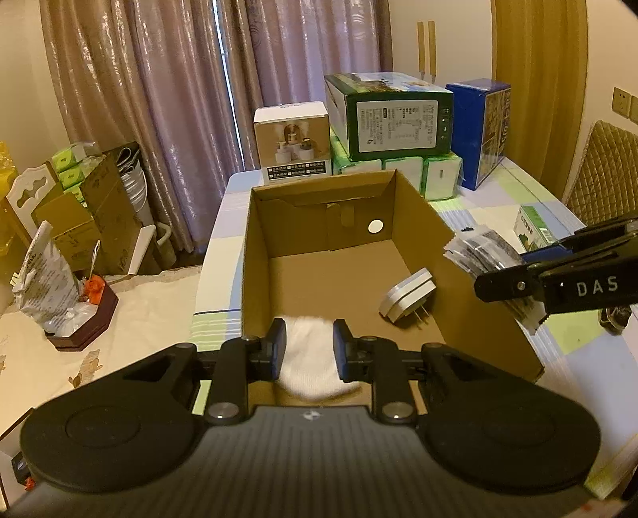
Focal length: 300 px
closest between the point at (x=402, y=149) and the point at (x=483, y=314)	The point at (x=483, y=314).
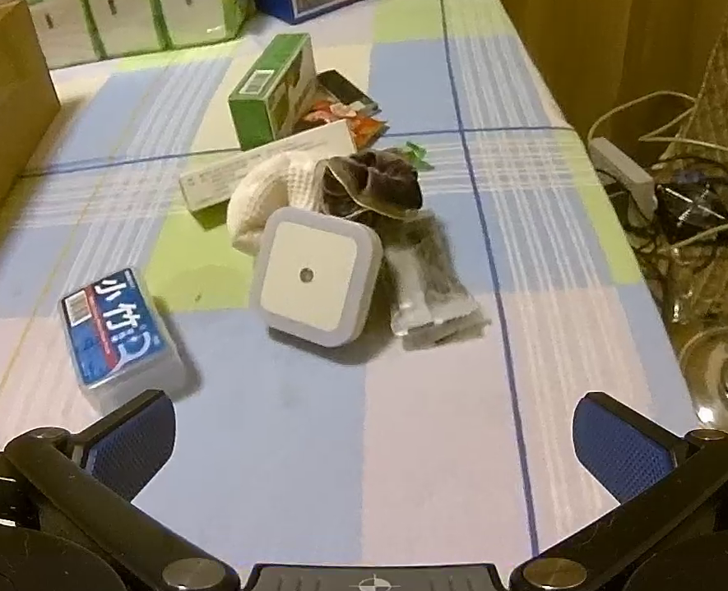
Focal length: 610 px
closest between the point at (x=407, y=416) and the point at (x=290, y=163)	The point at (x=407, y=416).
